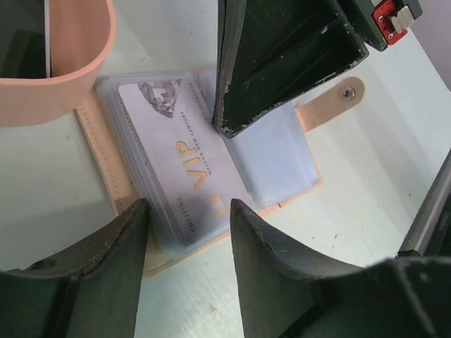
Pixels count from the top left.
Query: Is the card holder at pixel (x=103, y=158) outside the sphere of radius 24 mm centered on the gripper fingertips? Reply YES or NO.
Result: YES
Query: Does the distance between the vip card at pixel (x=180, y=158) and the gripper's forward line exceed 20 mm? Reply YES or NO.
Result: NO
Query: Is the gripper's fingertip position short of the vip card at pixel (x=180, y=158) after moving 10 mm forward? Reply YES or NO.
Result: YES
